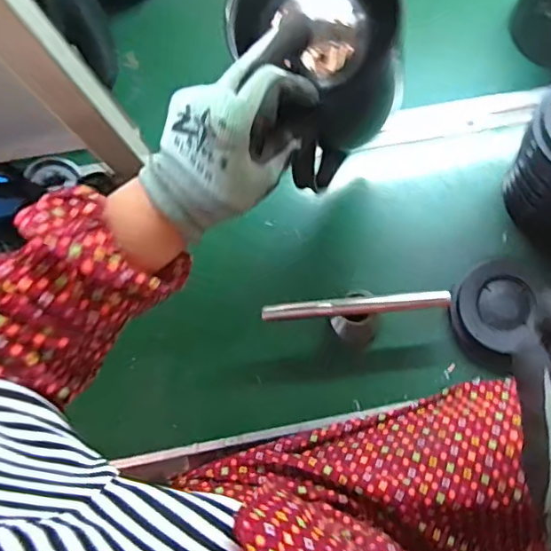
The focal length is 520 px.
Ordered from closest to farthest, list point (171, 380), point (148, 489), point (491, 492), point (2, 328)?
point (148, 489) < point (2, 328) < point (491, 492) < point (171, 380)

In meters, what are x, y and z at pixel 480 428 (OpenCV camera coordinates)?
(0.193, 0.143, 0.459)

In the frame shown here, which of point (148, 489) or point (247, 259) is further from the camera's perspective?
point (247, 259)

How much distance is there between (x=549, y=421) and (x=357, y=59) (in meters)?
0.292

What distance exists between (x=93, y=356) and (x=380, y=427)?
0.887 ft

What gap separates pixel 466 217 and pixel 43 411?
48.9 centimetres

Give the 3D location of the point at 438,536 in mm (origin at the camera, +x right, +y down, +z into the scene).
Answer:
(143, 225, 429)

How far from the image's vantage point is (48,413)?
351mm

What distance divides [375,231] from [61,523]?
0.485m

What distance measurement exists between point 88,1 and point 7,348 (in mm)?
456

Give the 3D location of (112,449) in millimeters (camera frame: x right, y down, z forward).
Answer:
(-171, 191, 603)

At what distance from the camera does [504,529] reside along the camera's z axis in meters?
0.432

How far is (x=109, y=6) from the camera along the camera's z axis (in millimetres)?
728

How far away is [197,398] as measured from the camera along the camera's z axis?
2.039 ft

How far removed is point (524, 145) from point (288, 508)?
45.3 cm

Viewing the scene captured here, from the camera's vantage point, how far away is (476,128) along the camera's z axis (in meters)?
0.663

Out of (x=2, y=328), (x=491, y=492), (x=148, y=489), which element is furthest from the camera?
(x=491, y=492)

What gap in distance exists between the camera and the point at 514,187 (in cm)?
59.6

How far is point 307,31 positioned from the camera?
1.241 ft

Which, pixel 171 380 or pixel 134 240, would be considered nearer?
pixel 134 240

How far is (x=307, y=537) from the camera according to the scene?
1.025 ft

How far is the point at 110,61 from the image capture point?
2.363 ft

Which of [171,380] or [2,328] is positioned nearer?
[2,328]
